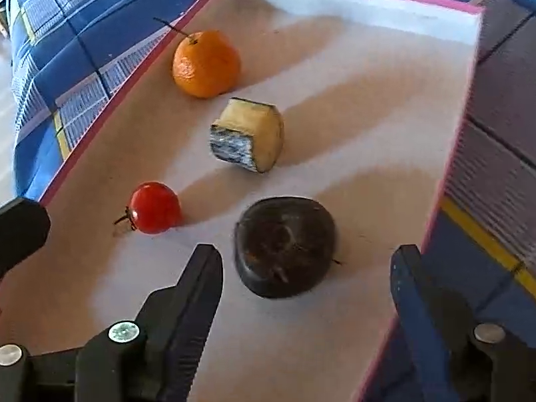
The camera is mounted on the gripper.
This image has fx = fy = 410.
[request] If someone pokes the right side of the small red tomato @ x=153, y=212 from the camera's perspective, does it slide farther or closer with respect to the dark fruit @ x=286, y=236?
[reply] farther
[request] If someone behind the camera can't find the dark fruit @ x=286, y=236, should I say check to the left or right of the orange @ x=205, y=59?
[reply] right
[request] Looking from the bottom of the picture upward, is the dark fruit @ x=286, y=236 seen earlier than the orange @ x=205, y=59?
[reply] yes
